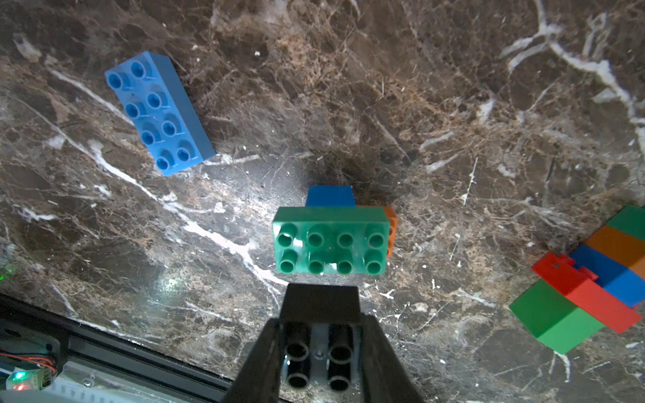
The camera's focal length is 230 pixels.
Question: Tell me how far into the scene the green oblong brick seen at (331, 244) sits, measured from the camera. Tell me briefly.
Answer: Maybe 12.3 centimetres.

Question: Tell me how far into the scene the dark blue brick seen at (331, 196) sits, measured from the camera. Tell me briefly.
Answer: Maybe 15.5 centimetres.

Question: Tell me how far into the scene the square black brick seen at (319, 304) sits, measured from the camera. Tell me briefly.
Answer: Maybe 9.1 centimetres.

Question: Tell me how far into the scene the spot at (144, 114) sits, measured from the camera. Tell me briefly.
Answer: Maybe 14.0 centimetres.

